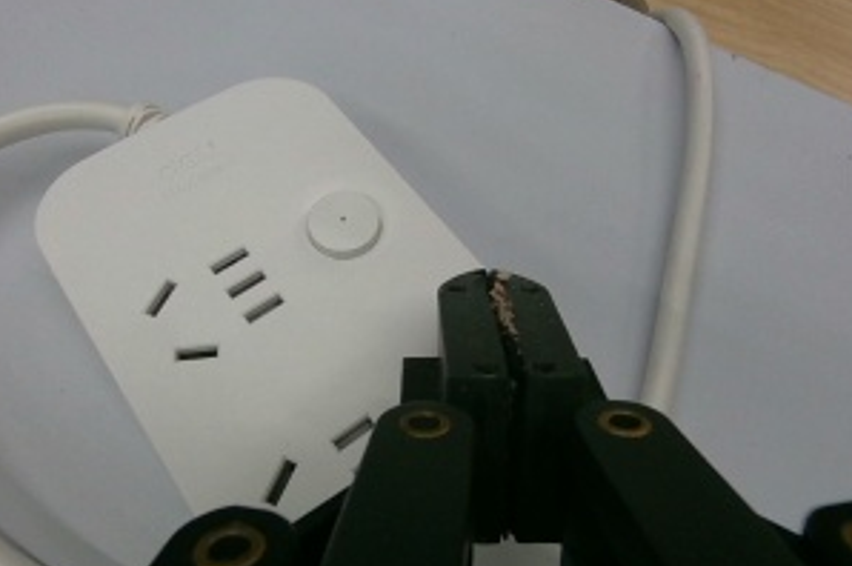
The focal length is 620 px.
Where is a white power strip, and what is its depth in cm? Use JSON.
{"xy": [250, 252], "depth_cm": 12.0}
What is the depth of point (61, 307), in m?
0.15
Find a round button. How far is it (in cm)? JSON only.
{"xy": [341, 215], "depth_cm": 12.1}
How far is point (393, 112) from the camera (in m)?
0.18
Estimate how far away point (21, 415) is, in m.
0.14
